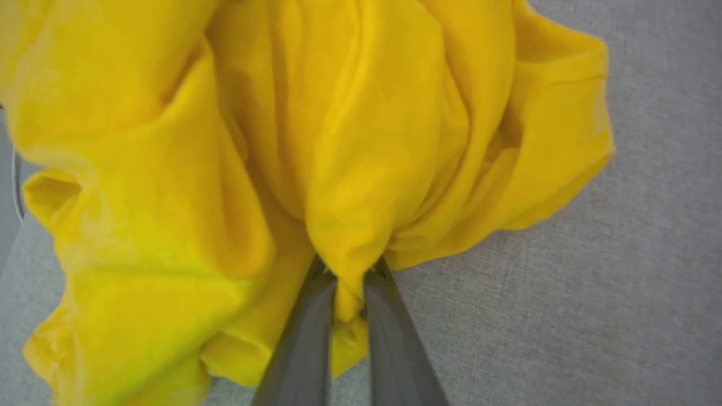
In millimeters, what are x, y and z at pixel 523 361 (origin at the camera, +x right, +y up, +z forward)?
(66, -66, 108)

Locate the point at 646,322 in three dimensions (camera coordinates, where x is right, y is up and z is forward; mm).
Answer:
(119, -52, 108)

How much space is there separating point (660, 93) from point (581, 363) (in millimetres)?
142

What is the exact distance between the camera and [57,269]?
0.480 feet

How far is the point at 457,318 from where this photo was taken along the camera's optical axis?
11.3 centimetres

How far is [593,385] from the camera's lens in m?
0.104

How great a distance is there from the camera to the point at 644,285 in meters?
0.111

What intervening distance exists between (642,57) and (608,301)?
134 mm

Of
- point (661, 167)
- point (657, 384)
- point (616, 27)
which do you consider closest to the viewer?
point (657, 384)

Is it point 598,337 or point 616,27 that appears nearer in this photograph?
point 598,337

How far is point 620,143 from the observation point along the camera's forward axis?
12.8 centimetres

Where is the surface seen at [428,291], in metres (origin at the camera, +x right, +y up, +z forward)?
(0.030, -0.040, 0.117)

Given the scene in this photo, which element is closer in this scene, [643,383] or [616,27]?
[643,383]

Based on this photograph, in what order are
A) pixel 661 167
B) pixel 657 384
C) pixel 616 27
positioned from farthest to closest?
pixel 616 27 → pixel 661 167 → pixel 657 384

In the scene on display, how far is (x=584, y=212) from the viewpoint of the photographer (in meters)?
0.120

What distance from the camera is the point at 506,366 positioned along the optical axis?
4.25 inches

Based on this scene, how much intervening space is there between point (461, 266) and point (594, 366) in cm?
6.5

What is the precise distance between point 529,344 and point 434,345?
0.038m

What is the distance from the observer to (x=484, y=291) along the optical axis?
0.377 ft

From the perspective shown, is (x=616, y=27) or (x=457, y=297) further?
(x=616, y=27)

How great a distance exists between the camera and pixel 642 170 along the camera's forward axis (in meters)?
0.124

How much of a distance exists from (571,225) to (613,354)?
2.10 inches
